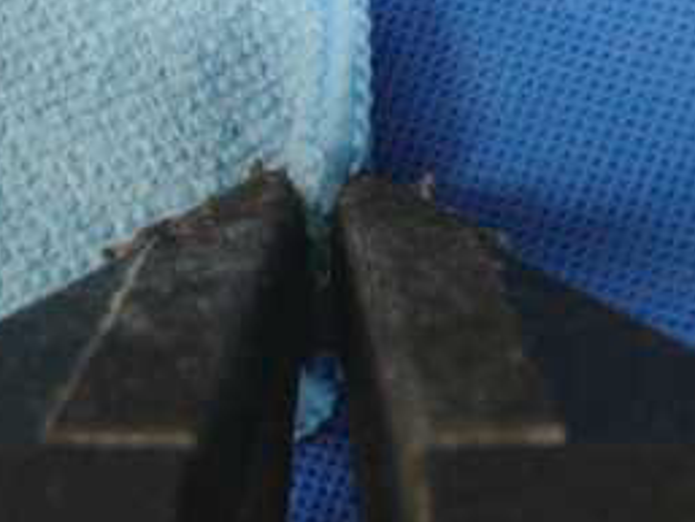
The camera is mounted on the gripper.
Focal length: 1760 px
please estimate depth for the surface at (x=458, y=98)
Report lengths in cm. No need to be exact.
~15 centimetres.
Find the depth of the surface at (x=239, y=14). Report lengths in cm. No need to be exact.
~17 centimetres.
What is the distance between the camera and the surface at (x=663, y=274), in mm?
~149 millimetres.
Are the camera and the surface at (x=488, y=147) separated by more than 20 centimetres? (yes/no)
No.
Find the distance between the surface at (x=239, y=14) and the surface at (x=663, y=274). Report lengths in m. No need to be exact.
~0.05 metres.
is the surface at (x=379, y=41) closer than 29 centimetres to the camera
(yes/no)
Yes.
